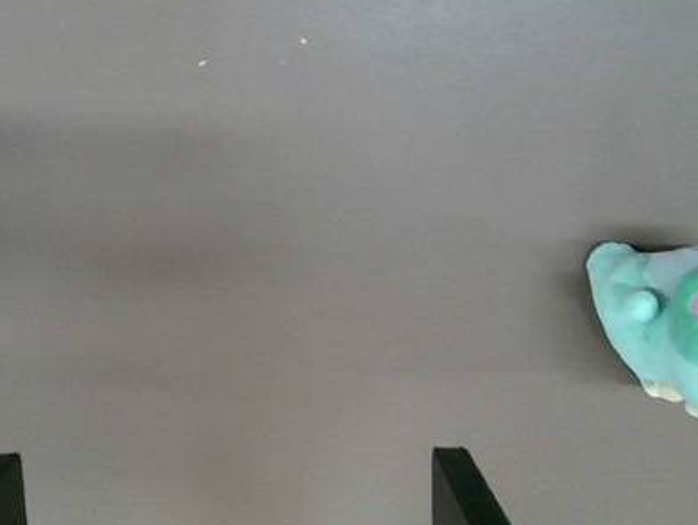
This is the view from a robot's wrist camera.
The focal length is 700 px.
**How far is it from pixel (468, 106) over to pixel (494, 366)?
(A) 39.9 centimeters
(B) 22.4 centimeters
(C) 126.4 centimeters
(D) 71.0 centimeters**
(B)

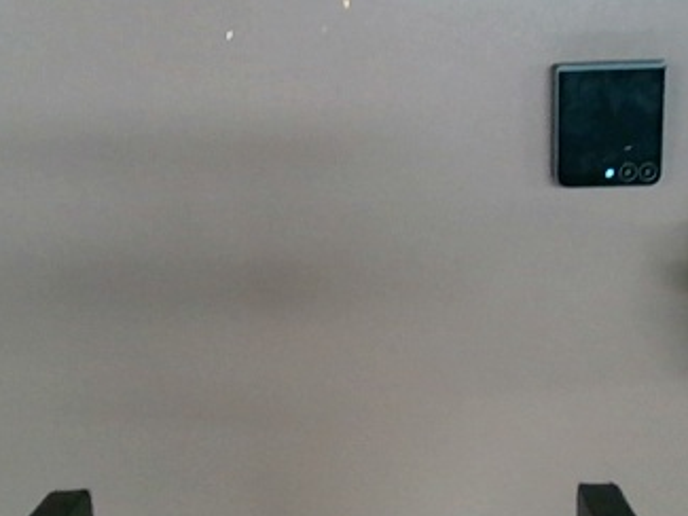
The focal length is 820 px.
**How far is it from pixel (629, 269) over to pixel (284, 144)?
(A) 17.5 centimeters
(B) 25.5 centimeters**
(B)

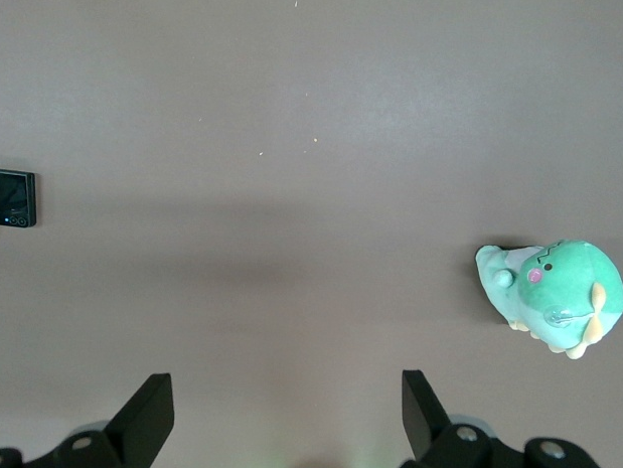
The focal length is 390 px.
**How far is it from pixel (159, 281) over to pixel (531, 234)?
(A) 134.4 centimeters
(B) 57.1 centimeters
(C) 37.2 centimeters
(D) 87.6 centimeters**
(B)

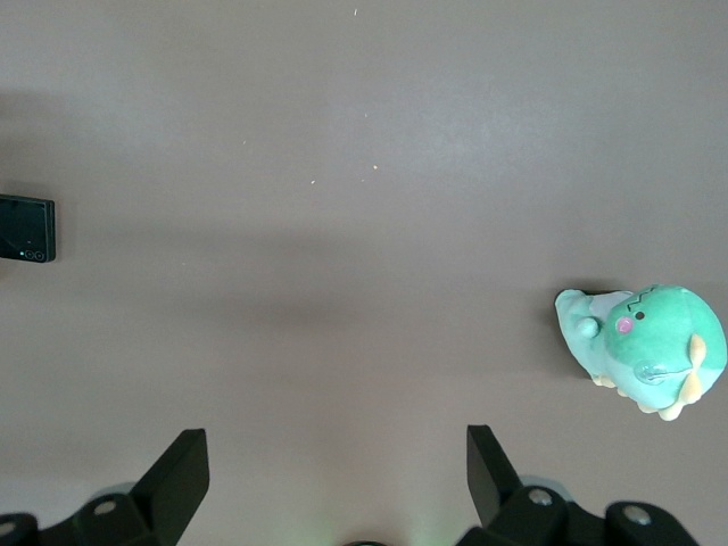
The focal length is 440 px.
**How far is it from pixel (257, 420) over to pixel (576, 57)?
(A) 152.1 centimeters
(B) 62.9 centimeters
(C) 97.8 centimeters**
(B)

